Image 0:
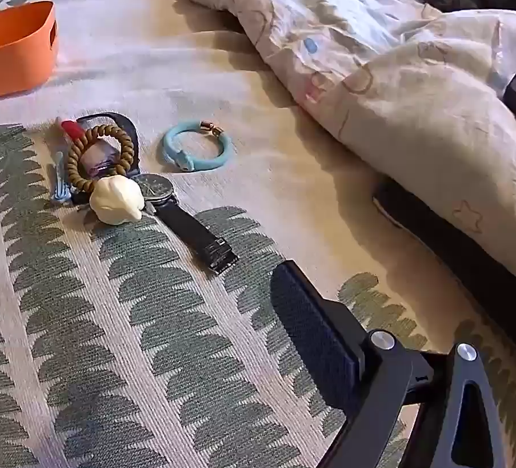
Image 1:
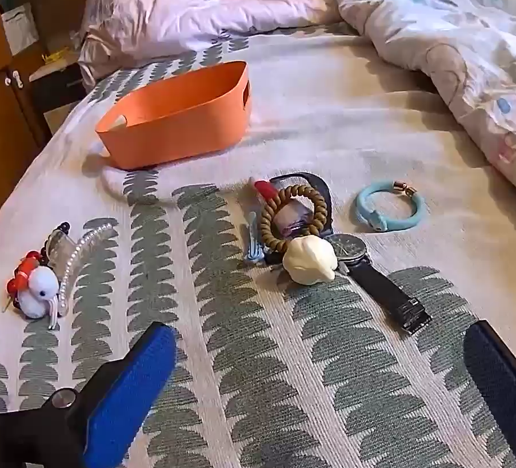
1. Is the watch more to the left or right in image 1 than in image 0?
Right
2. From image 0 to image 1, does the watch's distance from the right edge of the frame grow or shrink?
Shrink
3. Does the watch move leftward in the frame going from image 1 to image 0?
Yes
